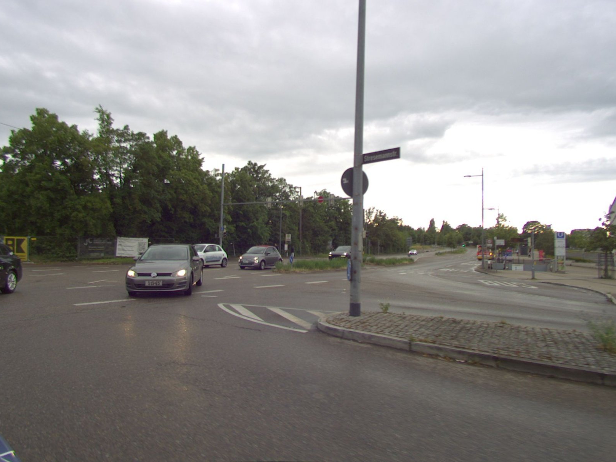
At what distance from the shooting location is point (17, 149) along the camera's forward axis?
99.6 feet

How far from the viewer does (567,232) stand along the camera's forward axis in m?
37.1

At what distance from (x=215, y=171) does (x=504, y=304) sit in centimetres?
3937

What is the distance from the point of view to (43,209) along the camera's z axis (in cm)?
2788

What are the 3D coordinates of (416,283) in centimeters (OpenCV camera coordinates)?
(487, 229, 1778)

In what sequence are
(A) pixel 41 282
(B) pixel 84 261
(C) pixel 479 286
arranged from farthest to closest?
1. (B) pixel 84 261
2. (C) pixel 479 286
3. (A) pixel 41 282

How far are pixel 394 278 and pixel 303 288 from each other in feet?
28.2

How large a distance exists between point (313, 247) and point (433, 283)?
175ft

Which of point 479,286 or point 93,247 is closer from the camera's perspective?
point 479,286

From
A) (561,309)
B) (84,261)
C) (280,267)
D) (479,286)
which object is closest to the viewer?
(561,309)

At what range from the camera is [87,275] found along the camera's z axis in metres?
15.9

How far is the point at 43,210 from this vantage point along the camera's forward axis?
91.6 feet

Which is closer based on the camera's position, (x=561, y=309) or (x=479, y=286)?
(x=561, y=309)

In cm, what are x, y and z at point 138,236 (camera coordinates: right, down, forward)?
(-1844, 55, 4061)

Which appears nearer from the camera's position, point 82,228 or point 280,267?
point 280,267

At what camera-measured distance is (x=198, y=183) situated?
38.5 m

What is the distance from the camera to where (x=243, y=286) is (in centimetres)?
1309

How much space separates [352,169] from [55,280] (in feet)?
38.9

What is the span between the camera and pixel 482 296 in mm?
13384

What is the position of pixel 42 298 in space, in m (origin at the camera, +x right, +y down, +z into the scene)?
(-6.54, 1.61, 8.99)

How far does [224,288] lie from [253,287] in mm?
1011

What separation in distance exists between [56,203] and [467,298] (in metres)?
31.6

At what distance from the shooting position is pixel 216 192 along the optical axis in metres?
42.8
